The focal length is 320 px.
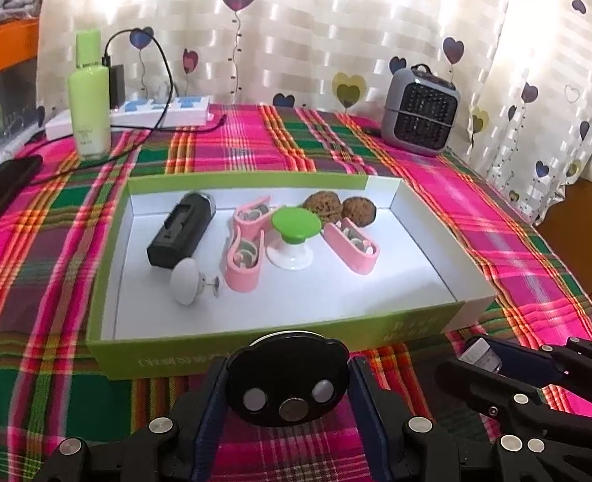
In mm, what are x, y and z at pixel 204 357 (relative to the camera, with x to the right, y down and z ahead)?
(-42, 52, 133)

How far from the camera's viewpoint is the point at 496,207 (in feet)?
1.292

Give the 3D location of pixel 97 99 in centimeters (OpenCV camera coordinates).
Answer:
(-21.1, -16.2, 27.0)

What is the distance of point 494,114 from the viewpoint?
61.8cm

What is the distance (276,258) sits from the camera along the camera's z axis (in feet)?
0.703

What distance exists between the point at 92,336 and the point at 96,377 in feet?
0.116

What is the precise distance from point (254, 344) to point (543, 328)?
266mm

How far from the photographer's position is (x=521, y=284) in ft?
0.840

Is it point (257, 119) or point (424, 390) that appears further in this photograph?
point (257, 119)

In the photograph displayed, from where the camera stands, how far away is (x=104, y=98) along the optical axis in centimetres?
27.9

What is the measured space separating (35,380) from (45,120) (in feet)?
1.726

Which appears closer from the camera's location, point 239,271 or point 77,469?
point 77,469

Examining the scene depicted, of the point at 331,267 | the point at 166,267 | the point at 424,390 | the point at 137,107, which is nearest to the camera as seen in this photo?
the point at 424,390

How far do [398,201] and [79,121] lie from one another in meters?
0.346

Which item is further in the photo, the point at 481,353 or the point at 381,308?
the point at 381,308

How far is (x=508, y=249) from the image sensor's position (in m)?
0.304

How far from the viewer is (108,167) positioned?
0.295m

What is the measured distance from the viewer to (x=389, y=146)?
1.546ft

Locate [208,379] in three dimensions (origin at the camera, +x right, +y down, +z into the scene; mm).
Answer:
(-29, 45, 94)

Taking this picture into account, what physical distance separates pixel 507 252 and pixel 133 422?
374 millimetres

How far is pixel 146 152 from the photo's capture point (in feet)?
1.071

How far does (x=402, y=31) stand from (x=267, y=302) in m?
0.597

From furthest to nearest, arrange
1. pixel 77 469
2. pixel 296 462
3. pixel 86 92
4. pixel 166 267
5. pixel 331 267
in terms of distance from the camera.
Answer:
pixel 86 92
pixel 331 267
pixel 166 267
pixel 296 462
pixel 77 469
